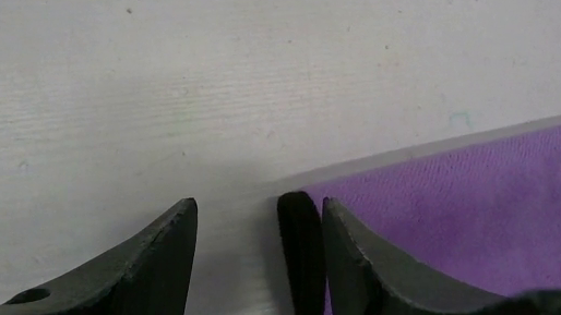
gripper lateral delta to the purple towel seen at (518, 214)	right by 127 mm
